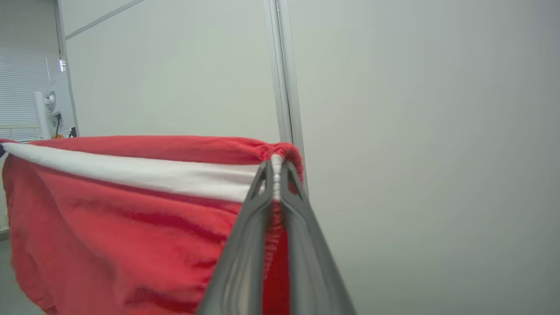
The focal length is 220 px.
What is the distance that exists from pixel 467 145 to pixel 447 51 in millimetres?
227

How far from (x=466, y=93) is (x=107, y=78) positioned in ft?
3.931

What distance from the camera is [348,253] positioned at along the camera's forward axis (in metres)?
0.622

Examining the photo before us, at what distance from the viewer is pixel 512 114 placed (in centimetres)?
46.1

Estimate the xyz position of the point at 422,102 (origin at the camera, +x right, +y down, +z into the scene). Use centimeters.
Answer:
(35.8, -13.2, 52.3)

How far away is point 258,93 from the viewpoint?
0.659m

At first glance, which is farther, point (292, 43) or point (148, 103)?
point (148, 103)

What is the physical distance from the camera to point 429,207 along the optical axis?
0.536 m

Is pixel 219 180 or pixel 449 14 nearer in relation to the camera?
pixel 219 180

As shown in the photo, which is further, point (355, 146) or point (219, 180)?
point (355, 146)

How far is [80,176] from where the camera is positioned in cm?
12.7

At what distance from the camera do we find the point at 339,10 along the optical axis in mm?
563

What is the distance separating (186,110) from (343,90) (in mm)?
522

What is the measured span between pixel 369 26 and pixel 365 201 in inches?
18.14

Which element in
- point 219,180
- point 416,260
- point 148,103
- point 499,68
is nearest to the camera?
point 219,180

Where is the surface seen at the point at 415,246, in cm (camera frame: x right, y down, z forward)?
(36.1, 23.9, 55.3)

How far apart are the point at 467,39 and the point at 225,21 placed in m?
0.644

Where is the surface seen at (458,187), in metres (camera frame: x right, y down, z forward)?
(0.440, 0.077, 0.510)

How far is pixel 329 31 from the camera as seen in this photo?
1.897 ft

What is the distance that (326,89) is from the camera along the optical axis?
601 mm

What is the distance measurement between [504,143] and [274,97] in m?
0.578

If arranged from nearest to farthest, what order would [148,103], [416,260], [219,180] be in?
1. [219,180]
2. [416,260]
3. [148,103]

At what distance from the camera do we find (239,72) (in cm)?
66.9
